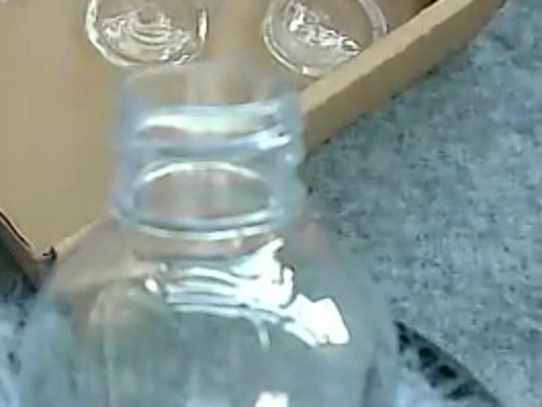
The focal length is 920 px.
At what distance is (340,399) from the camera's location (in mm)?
110

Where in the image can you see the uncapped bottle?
[197,313]

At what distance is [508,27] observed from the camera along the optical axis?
0.29 meters

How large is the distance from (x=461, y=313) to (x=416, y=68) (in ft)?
0.22

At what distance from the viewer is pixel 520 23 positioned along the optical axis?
11.69 inches

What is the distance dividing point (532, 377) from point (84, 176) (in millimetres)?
126

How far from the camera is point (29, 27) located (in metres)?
0.26

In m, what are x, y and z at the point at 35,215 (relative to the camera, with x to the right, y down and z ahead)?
(-0.062, 0.003, 0.239)

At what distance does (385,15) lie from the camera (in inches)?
9.63

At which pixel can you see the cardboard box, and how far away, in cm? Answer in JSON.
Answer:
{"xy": [13, 99], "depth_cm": 25.3}

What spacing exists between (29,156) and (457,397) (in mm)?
165

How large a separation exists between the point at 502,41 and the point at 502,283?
0.258ft

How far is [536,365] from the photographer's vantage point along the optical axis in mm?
248

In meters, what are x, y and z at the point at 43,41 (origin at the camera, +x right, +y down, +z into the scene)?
(-0.066, -0.047, 0.263)

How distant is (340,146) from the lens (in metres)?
0.27

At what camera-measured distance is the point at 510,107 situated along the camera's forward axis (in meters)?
0.28
